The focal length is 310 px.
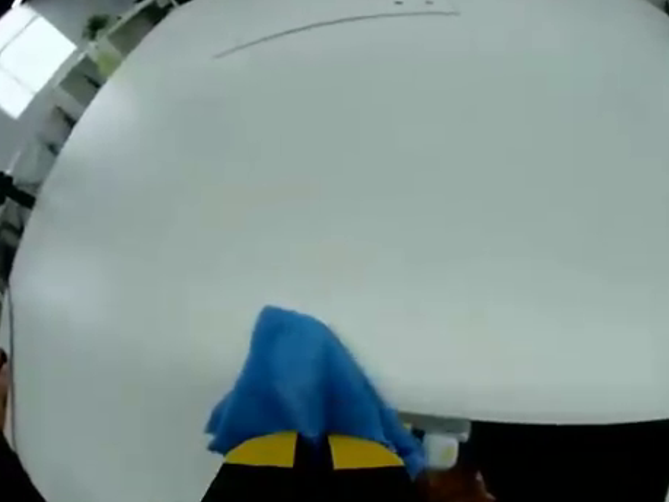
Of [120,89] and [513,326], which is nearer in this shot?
[513,326]

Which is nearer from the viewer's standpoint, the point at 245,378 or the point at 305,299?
the point at 245,378

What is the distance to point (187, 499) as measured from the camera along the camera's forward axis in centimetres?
12.4

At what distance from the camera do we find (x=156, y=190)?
0.24 m

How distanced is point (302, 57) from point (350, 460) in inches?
12.43

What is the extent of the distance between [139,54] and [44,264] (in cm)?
58.4

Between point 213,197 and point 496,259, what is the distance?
0.19m

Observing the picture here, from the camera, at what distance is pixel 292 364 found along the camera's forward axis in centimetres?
11.3

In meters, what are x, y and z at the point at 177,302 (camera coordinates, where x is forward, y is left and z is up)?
(0.182, 0.103, -0.032)

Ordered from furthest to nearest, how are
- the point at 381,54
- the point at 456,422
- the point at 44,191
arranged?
the point at 44,191 > the point at 381,54 > the point at 456,422

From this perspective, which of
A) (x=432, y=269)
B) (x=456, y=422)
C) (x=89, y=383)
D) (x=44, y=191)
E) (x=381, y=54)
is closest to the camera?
(x=456, y=422)

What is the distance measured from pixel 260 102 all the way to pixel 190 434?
260mm

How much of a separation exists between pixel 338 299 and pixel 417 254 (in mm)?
46

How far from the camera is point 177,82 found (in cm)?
33.7

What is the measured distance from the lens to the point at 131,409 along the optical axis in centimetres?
15.9

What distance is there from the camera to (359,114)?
20.3 cm

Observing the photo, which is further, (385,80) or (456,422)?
(385,80)

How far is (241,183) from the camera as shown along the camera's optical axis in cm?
20.7

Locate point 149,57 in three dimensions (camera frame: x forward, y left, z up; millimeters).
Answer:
(477, 369, 436)

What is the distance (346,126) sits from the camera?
202 mm

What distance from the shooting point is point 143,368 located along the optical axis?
0.556 ft

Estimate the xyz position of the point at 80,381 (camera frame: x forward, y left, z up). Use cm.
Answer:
(18.4, 22.2, -10.7)

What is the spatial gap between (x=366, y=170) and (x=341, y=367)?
116mm
